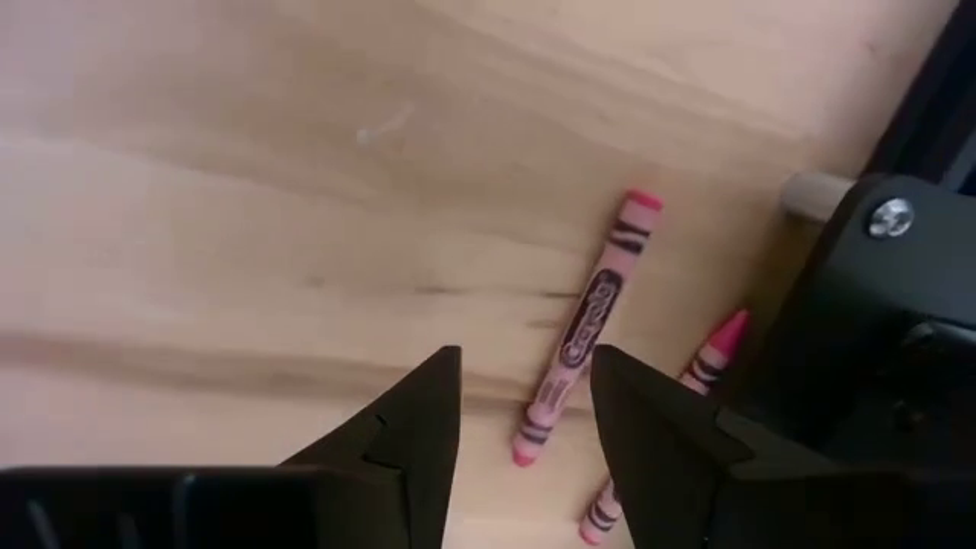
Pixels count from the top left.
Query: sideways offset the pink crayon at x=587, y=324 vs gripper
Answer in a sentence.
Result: Relative to the jaws, the side-to-side position of the pink crayon at x=587, y=324 is 1.6 centimeters right.
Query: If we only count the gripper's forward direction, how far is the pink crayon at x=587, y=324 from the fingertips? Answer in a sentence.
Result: Depth-wise, along the approach, the pink crayon at x=587, y=324 lies in front of the fingers by 2.2 centimeters.
